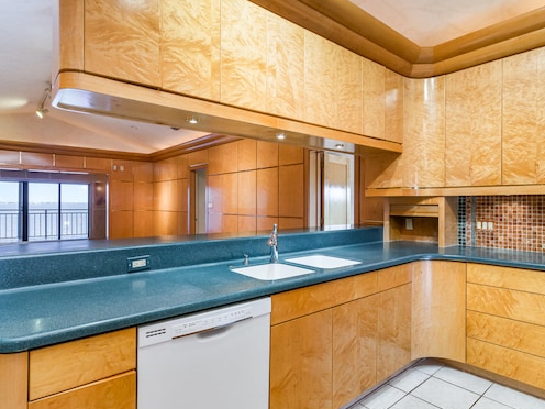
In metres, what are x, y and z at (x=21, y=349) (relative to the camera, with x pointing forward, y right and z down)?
(1.04, -0.77, 0.44)

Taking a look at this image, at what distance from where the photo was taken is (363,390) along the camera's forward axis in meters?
2.13

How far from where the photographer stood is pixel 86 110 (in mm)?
1713

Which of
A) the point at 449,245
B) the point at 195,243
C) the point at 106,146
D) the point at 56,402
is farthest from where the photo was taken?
the point at 106,146

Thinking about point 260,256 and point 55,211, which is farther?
point 55,211

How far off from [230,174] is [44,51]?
124 inches

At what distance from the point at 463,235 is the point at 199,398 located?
2861 millimetres

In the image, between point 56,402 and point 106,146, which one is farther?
point 106,146

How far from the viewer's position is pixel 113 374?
47.7 inches

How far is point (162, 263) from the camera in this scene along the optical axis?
2.04 m

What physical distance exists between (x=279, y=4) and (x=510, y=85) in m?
1.98

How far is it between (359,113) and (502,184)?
4.30ft

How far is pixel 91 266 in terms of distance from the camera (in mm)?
1825

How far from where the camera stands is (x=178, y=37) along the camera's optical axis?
1.66 metres

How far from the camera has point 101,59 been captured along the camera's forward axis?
4.81ft

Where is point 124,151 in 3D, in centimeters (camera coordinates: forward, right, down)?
(912, -398, -144)

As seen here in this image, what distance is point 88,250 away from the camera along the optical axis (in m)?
1.83

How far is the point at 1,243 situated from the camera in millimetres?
9515

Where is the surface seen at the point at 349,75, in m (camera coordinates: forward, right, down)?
(2.51, 0.60, -0.99)

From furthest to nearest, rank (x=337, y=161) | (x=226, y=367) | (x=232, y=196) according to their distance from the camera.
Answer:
1. (x=232, y=196)
2. (x=337, y=161)
3. (x=226, y=367)

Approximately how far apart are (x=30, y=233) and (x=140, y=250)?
31.5 ft

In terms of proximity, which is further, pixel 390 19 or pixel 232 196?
pixel 232 196

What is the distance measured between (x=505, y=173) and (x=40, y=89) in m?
6.96
